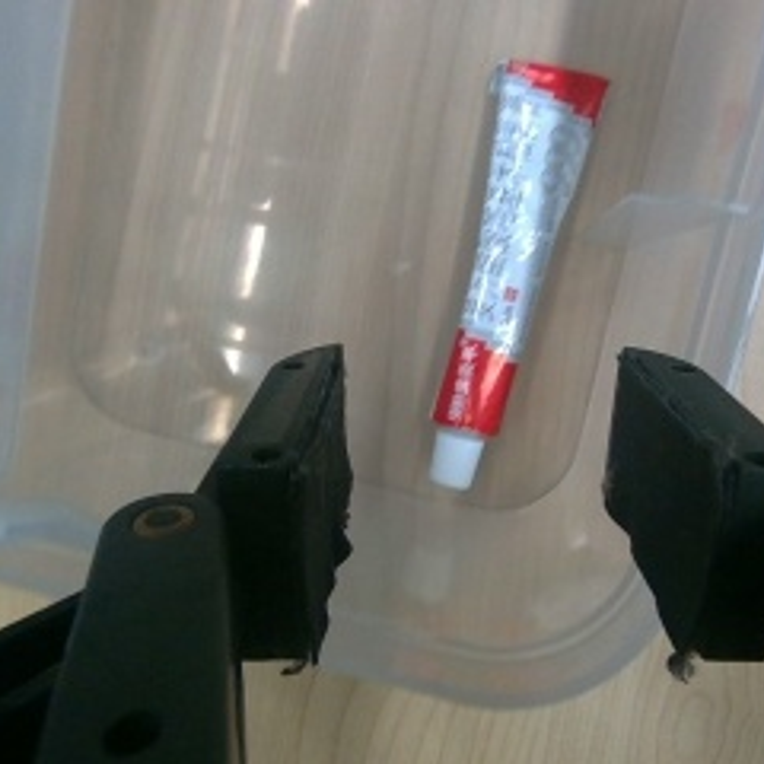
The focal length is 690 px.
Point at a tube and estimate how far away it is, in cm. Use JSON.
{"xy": [549, 97], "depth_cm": 20.3}
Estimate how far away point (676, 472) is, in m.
0.084
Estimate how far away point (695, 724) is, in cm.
23.3
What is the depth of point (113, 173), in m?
0.231
